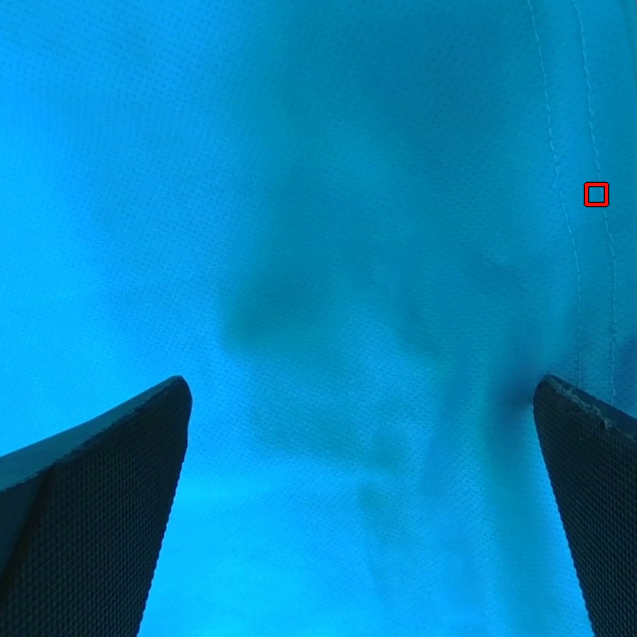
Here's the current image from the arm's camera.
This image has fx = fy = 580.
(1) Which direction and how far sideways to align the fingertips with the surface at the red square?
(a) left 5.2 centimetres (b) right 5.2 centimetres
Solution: (b) right 5.2 centimetres
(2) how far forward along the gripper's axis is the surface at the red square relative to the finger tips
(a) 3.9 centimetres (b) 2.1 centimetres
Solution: (b) 2.1 centimetres
